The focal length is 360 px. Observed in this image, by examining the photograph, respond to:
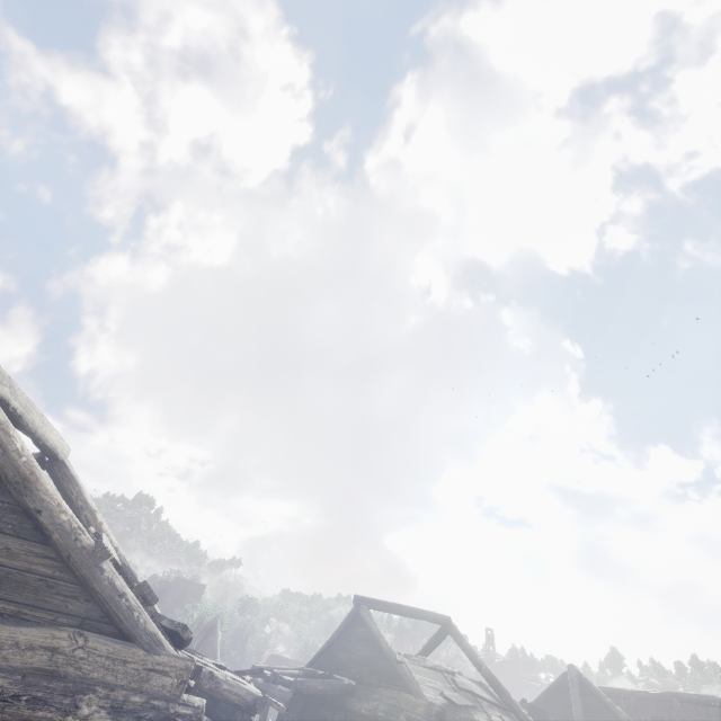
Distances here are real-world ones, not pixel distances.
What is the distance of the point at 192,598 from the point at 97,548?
5205 centimetres

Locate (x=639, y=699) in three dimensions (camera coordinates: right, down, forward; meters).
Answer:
(15.94, 19.35, 20.61)

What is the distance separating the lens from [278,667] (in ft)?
54.6

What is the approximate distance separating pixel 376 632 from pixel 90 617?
41.8ft

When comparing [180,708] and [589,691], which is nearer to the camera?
[180,708]

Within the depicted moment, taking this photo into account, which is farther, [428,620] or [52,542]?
[428,620]

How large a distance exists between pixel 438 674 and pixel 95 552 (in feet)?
44.9

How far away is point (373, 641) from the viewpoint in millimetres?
14055

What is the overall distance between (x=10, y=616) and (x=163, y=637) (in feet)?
5.54

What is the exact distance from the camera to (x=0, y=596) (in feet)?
13.6

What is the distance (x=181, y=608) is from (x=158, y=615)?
163ft

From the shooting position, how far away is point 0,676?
3.75 meters

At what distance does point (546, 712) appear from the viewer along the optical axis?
17.8 meters

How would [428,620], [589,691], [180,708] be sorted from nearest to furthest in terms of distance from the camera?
[180,708] < [428,620] < [589,691]

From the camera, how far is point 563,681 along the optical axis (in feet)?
65.2

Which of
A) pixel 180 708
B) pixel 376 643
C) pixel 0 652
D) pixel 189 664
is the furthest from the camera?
pixel 376 643

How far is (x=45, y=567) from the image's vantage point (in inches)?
174

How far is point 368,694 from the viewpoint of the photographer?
42.4ft

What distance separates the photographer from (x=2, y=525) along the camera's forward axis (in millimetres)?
4422

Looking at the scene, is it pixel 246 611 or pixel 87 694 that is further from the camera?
pixel 246 611

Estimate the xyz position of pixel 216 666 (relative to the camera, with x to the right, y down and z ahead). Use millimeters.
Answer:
(-3682, 7841, 9242)

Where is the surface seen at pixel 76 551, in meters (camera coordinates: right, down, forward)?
(-3.59, 2.41, 4.55)

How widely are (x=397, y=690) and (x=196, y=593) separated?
4419cm
